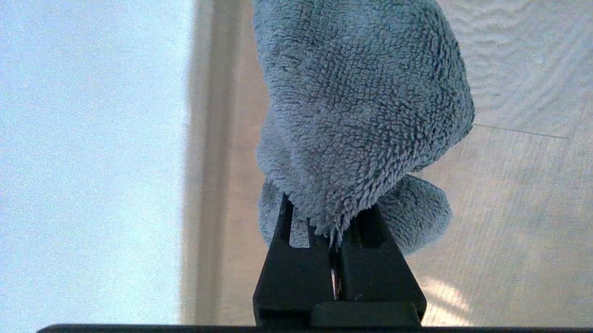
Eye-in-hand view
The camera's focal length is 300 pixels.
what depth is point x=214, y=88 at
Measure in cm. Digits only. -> 36.3
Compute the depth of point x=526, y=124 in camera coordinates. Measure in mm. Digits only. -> 286
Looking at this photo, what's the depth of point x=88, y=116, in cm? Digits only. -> 31.4
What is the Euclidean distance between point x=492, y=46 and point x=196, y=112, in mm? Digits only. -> 314
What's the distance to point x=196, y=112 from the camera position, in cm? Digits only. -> 35.6
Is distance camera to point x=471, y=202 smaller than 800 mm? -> yes
